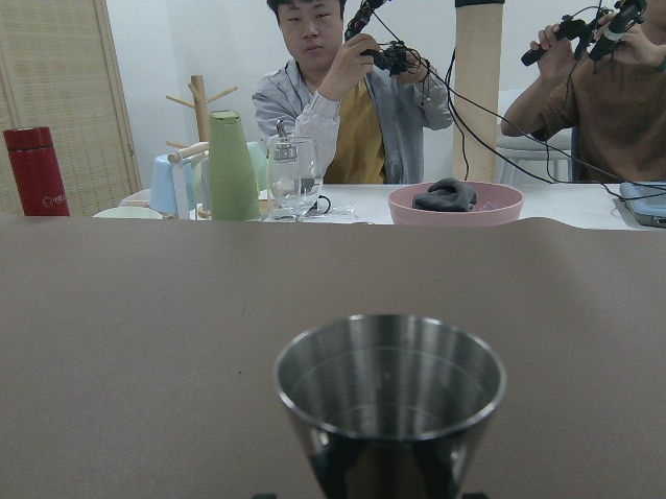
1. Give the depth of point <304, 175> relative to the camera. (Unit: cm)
Depth: 68.4 centimeters.
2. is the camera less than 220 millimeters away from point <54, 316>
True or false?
false
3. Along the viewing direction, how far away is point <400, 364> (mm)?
About 123 millimeters.
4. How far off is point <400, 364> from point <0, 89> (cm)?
~171.8 centimeters
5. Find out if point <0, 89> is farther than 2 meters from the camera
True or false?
false
